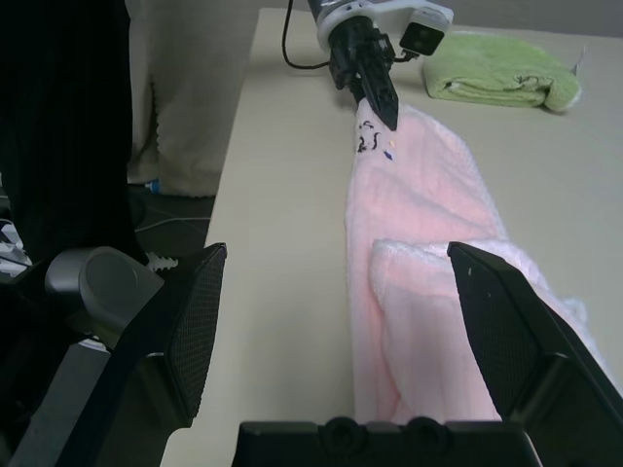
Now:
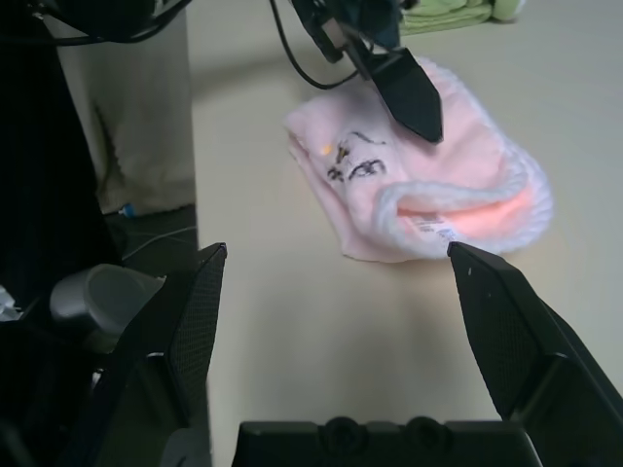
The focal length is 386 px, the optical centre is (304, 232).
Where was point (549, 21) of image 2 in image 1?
[600, 124]
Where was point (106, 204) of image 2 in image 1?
[135, 175]
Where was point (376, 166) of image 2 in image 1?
moved
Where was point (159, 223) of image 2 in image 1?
[179, 206]
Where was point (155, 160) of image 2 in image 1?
[192, 145]
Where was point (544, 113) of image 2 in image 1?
[567, 220]
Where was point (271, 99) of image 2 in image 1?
[305, 133]
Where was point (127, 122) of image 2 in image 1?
[175, 103]
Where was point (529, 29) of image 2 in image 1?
[577, 127]
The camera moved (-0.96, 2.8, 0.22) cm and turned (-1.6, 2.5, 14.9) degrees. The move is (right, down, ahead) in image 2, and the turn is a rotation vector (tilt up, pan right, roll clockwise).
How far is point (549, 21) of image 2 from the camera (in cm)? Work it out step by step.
In image 1: (600, 124)
Lens distortion: small
With the camera's turn undone = (600, 124) rotated by (1.6, -2.5, -14.9) degrees = (539, 47)
Shift in y = 47 - 21 = 26 px
Pixels from centre = 47 - 232 = -185 px
Depth = (focal length * move down - pixels from centre * move ahead) / shift = (386 * 2.8 - (-185) * 0.22) / 26 = (1080.8 - (-40.7)) / 26 = 1121.5 / 26 = 43.1 cm
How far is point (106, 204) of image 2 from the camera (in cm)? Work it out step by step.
In image 1: (135, 175)
Lens distortion: small
With the camera's turn undone = (135, 175) rotated by (1.6, -2.5, -14.9) degrees = (103, 212)
Shift in y = 212 - 204 = 8 px, too small to triangulate
Depth by eye: about 151.7 cm
